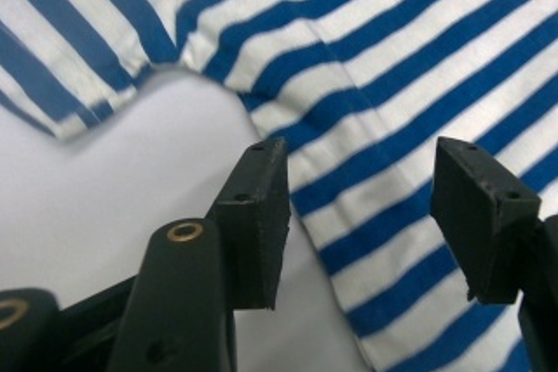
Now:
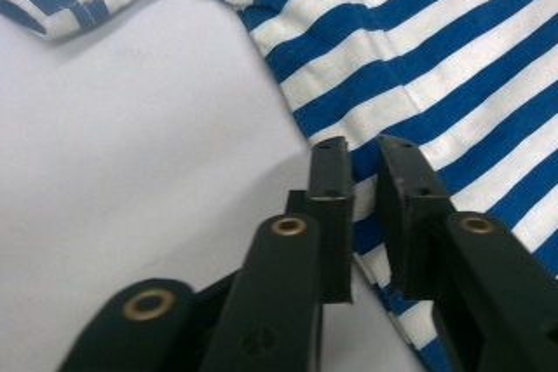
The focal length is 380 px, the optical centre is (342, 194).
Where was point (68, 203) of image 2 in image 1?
[79, 298]
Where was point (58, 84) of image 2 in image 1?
[67, 179]
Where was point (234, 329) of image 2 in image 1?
on the gripper
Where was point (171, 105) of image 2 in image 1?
[174, 193]
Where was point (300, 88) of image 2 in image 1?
[297, 171]
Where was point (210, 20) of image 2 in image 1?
[209, 104]
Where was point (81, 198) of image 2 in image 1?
[90, 292]
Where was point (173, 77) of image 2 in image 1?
[175, 165]
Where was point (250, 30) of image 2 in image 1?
[249, 111]
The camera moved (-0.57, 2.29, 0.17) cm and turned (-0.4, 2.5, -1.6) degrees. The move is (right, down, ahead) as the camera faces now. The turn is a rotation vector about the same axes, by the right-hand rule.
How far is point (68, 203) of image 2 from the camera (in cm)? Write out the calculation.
In image 1: (79, 298)
Lens distortion: small
Without the rotation = (79, 298) rotated by (0.4, -2.5, 1.6) degrees = (51, 291)
Shift in y = 291 − 203 = 88 px
Pixels from centre = 291 − 194 = 97 px
Depth = (focal length × move down − pixels from centre × move ahead) ÷ shift = (380 × 2.29 − 97 × 0.17) ÷ 88 = (870.2 − 16.49) ÷ 88 = 853.71 ÷ 88 = 9.7 cm
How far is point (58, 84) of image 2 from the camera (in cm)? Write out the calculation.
In image 1: (67, 179)
Lens distortion: small
Without the rotation = (67, 179) rotated by (0.4, -2.5, 1.6) degrees = (41, 168)
Shift in y = 168 − 84 = 84 px
Pixels from centre = 168 − 194 = -26 px
Depth = (focal length × move down − pixels from centre × move ahead) ÷ shift = (380 × 2.29 − (-26) × 0.17) ÷ 84 = (870.2 − (-4.42)) ÷ 84 = 874.62 ÷ 84 = 10.4 cm
